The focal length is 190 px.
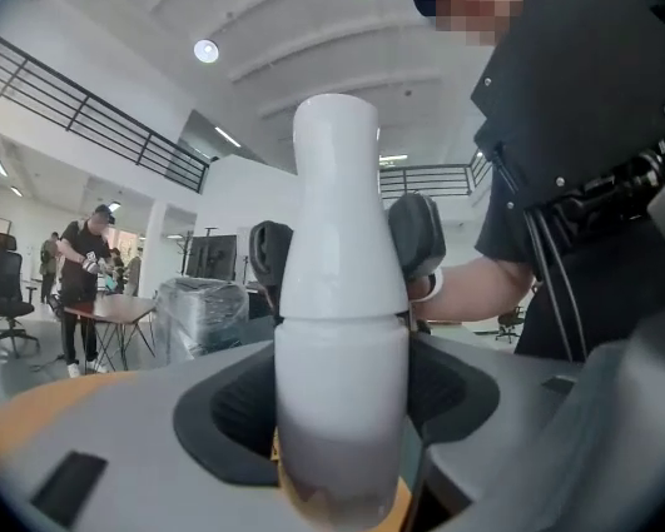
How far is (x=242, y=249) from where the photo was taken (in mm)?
3526

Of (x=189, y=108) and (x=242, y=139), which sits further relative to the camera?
(x=242, y=139)

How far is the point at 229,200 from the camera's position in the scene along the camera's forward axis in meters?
4.474

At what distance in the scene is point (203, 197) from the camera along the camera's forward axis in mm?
4879

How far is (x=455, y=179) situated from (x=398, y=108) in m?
3.649

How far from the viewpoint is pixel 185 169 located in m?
4.446

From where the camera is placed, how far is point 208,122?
504.4 centimetres

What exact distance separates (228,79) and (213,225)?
5.745 m

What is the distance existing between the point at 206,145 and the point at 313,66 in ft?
17.874

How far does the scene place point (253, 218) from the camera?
414.3 centimetres

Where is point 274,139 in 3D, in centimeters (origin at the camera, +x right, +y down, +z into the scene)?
(-284.0, -602.9, 764.8)

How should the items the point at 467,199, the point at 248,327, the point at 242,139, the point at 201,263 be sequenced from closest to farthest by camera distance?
the point at 248,327, the point at 201,263, the point at 467,199, the point at 242,139

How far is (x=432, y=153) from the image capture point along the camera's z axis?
7.605 m

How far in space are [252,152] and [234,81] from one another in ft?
9.684

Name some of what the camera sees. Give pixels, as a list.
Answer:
- white bottle [341,352]

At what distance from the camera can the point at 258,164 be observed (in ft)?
14.047

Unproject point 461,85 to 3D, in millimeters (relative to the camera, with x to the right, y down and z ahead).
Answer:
(4337, -5850, 3763)

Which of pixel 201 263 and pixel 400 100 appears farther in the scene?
pixel 400 100
